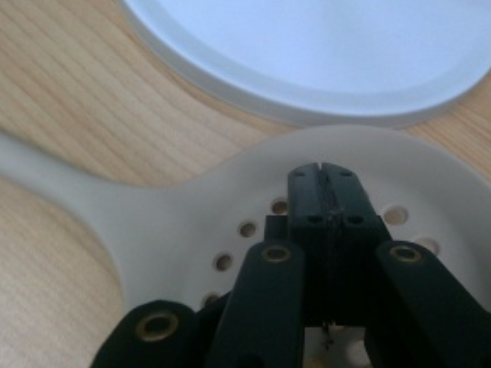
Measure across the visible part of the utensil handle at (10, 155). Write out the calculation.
True size ~ 1.3 cm
Opposite edges: (1, 174), (18, 139)
Size in pixels = sqrt((18 - 1)**2 + (174 - 139)**2) = 39 px
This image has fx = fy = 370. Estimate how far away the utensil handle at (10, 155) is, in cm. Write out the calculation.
Depth = focal length * true size / size in pixels = 370 * 1.3 / 39 = 12.3 cm
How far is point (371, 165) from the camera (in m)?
0.14
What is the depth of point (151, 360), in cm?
5.1
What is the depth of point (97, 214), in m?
0.12
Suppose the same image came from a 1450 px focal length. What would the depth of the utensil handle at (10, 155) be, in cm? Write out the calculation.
Depth = focal length * true size / size in pixels = 1450 * 1.3 / 39 = 48.3 cm
